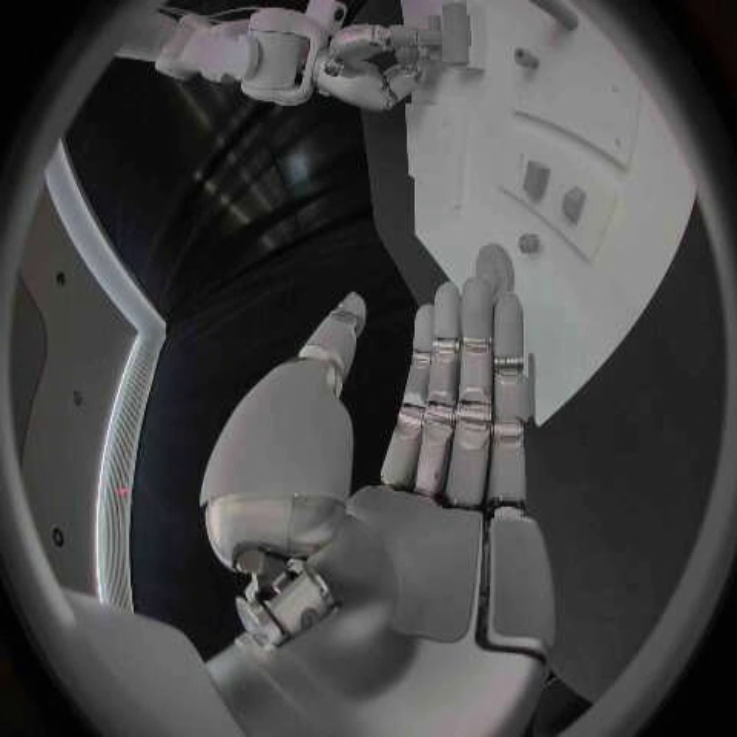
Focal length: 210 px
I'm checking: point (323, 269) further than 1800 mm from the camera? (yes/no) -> No
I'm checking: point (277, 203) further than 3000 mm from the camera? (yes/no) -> No
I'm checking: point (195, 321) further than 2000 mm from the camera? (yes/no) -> No
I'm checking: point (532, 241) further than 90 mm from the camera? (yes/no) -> Yes
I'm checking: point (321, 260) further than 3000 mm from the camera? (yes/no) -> No
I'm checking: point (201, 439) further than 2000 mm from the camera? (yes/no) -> No
